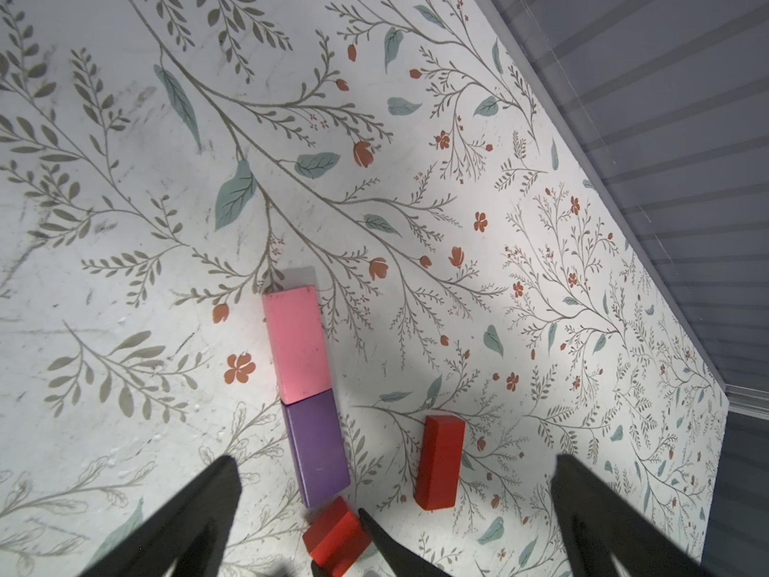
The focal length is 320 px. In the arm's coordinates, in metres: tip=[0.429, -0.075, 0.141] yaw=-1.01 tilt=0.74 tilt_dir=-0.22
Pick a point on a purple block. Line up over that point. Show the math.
Purple block: pixel (311, 416)
Spot straight below the gripper: (292, 387)
Gap right in the picture ~ 0.011 m
Gap up in the picture ~ -0.018 m
Picture right, in the arm's axes = (cos(yaw), sin(yaw)) = (cos(-1.01), sin(-1.01)) = (0.532, -0.847)
Picture up, in the arm's axes = (-sin(yaw), cos(yaw)) = (0.847, 0.532)
Move = gap right * picture right + gap up * picture up = 0.011 * (0.532, -0.847) + (-0.018) * (0.847, 0.532) = (-0.009, -0.019) m
Target = tip + move = (0.429, -0.075) + (-0.009, -0.019) = (0.420, -0.094) m
Distance to move = sqrt((-0.009)**2 + (-0.019)**2) = 0.021 m
Lined up already (within 0.02 m)? 0.021 >= 0.02, so no
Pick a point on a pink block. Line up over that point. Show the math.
Pink block: pixel (292, 308)
Spot straight below the gripper: (292, 387)
Gap right in the picture ~ 0.000 m
Gap up in the picture ~ 0.043 m
Picture right, in the arm's axes = (cos(yaw), sin(yaw)) = (cos(-1.01), sin(-1.01)) = (0.532, -0.847)
Picture up, in the arm's axes = (-sin(yaw), cos(yaw)) = (0.847, 0.532)
Move = gap right * picture right + gap up * picture up = 0.000 * (0.532, -0.847) + 0.043 * (0.847, 0.532) = (0.036, 0.023) m
Target = tip + move = (0.429, -0.075) + (0.036, 0.023) = (0.465, -0.052) m
Distance to move = sqrt(0.036**2 + 0.023**2) = 0.043 m
Lined up already (within 0.02 m)? 0.043 >= 0.02, so no
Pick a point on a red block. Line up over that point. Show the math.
Red block: pixel (443, 437)
Spot straight below the gripper: (292, 387)
Gap right in the picture ~ 0.111 m
Gap up in the picture ~ -0.049 m
Picture right, in the arm's axes = (cos(yaw), sin(yaw)) = (cos(-1.01), sin(-1.01)) = (0.532, -0.847)
Picture up, in the arm's axes = (-sin(yaw), cos(yaw)) = (0.847, 0.532)
Move = gap right * picture right + gap up * picture up = 0.111 * (0.532, -0.847) + (-0.049) * (0.847, 0.532) = (0.018, -0.120) m
Target = tip + move = (0.429, -0.075) + (0.018, -0.120) = (0.447, -0.195) m
Distance to move = sqrt(0.018**2 + (-0.120)**2) = 0.121 m
Lined up already (within 0.02 m)? 0.121 >= 0.02, so no
